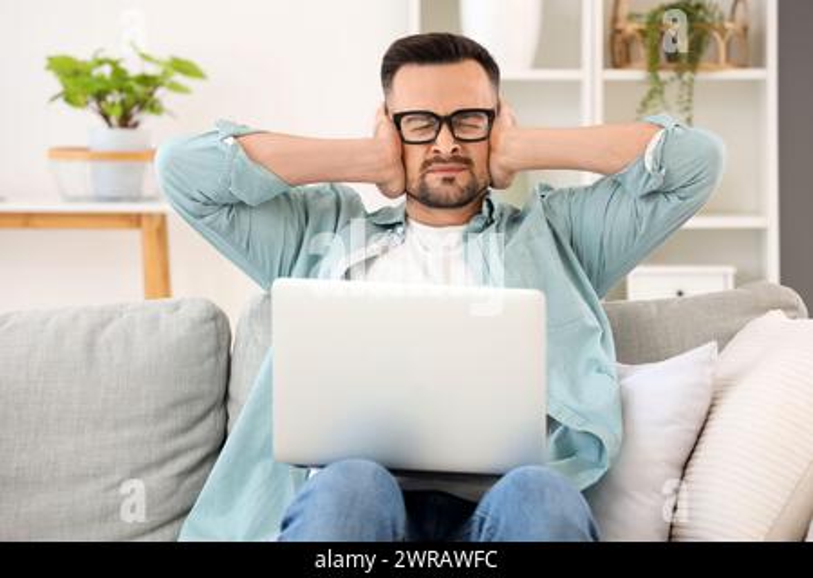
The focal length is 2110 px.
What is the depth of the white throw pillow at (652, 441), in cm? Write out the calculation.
Edge pixels: (672, 357), (625, 541)
Actual span ≈ 24.8 cm
Span in pixels = √((672 − 625)² + (541 − 357)²) = 190 px
Distance from the camera = focal length × actual span ÷ span in pixels = 2110 × 24.8 ÷ 190 = 275.4 cm
